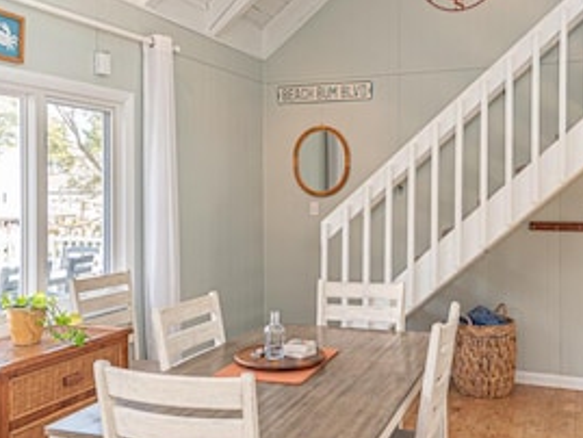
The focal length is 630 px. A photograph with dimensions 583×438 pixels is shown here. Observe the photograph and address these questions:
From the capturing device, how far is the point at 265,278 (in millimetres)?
5669

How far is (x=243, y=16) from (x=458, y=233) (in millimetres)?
2553

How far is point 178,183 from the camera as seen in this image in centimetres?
457

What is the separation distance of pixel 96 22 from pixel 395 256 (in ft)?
8.81

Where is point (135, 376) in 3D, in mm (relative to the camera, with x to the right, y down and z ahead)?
(-383, 390, 1626)

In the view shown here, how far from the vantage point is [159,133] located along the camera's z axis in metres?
4.11

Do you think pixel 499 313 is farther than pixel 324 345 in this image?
Yes

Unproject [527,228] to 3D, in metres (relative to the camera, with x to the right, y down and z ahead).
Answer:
(1.81, 0.07, 4.70)

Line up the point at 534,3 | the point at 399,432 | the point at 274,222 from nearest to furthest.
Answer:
the point at 399,432, the point at 534,3, the point at 274,222

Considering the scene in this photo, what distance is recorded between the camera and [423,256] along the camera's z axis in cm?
406

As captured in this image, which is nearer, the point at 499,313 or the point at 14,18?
the point at 14,18

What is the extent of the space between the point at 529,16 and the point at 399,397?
12.0ft

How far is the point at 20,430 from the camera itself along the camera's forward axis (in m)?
2.75

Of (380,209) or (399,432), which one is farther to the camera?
(380,209)

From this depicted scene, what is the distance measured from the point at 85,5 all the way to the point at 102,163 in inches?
37.6

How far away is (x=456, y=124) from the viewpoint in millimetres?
3868

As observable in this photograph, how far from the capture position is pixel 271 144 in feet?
18.4

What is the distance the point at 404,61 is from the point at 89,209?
2.72 m

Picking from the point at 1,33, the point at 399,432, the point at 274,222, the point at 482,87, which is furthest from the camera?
the point at 274,222

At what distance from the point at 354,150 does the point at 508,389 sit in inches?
87.9

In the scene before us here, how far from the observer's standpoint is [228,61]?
5076 millimetres

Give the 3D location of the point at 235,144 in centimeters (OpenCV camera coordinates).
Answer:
(-45, -62, 524)

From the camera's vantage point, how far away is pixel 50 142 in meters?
3.66
